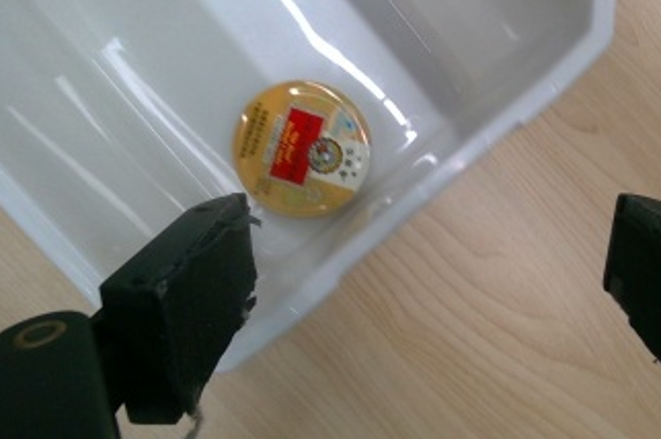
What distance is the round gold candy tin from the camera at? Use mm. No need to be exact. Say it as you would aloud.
Two hundred thirty-six millimetres.
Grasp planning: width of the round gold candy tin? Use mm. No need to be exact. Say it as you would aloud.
Seventy-one millimetres.
